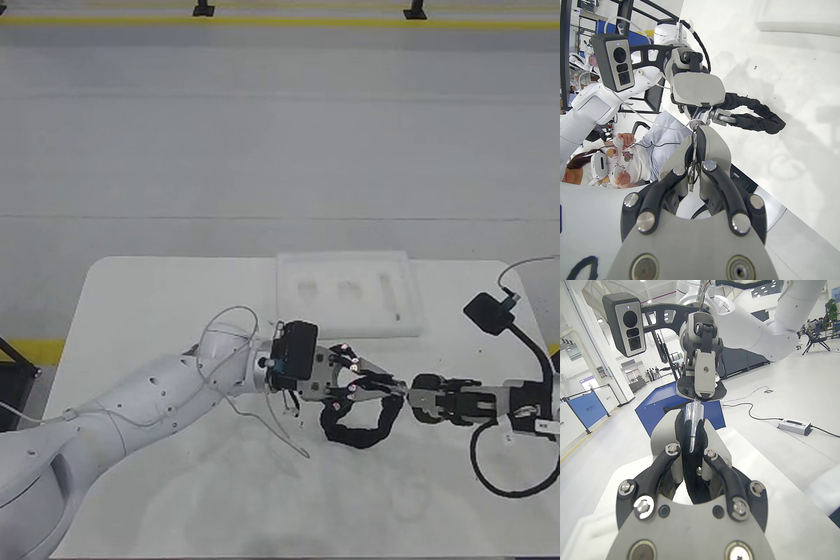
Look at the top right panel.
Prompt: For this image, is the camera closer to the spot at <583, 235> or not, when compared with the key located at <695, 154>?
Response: nope

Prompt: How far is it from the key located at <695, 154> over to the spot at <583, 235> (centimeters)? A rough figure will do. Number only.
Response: 31

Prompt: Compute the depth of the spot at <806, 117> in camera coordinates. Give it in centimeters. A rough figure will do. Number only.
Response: 28

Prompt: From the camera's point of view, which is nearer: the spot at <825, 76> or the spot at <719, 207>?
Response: spot at <719, 207>

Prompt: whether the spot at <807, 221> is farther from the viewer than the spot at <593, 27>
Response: nope

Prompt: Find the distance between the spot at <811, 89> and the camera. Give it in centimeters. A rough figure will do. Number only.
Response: 27

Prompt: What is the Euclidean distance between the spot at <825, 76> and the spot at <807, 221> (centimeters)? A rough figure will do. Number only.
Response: 34

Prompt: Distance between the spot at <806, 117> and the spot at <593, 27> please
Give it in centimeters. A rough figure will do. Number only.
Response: 626

